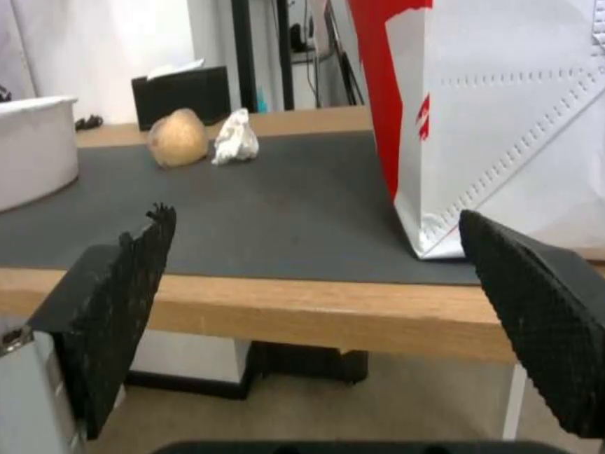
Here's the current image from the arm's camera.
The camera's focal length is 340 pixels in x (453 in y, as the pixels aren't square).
Q: Depth to the spot at (494,296), please.
A: 0.108 m.
Q: What depth does the camera see the spot at (35,239) at?
A: 0.368 m.
Q: depth of the spot at (425,293)
A: 0.222 m.
Q: How far is the white tissue at (236,137) from me, looking through this camera?
A: 0.506 m.
Q: Estimate depth: the spot at (136,431).
A: 1.129 m.
